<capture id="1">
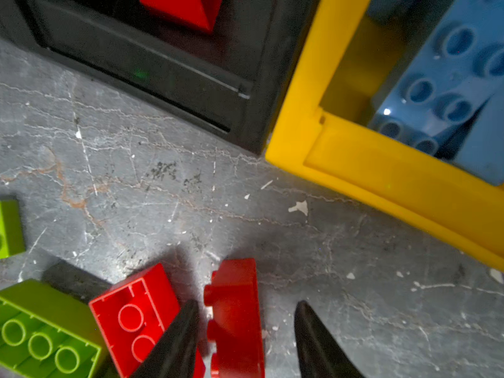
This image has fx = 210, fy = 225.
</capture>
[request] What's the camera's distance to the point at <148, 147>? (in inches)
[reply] about 4.9 in
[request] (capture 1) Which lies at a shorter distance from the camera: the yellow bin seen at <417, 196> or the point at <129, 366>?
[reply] the yellow bin seen at <417, 196>
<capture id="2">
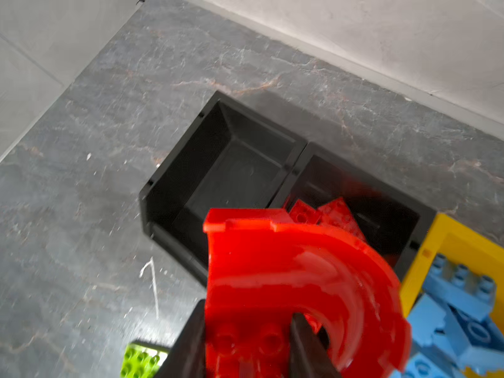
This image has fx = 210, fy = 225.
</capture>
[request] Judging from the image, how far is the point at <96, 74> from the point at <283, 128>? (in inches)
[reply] about 15.6 in
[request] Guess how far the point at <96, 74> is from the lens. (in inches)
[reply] about 15.5 in
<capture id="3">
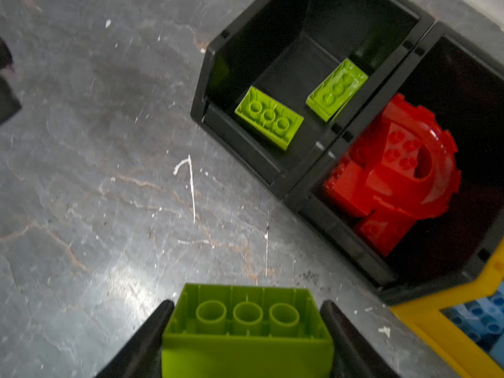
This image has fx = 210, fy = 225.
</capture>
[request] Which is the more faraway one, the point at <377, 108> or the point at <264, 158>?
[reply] the point at <264, 158>
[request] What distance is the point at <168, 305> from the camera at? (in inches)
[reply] about 3.1 in
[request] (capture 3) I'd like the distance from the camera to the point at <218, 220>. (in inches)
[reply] about 8.7 in
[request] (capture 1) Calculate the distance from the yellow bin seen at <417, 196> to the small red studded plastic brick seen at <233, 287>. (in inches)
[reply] about 3.2 in
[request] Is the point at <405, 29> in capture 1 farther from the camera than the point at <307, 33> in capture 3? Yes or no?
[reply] no
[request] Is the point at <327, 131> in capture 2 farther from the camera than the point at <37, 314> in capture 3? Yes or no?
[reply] yes
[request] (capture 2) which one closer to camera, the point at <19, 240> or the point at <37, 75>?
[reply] the point at <19, 240>
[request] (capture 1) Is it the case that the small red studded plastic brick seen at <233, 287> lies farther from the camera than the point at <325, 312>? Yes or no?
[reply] no
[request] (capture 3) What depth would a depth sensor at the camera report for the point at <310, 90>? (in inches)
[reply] about 9.6 in
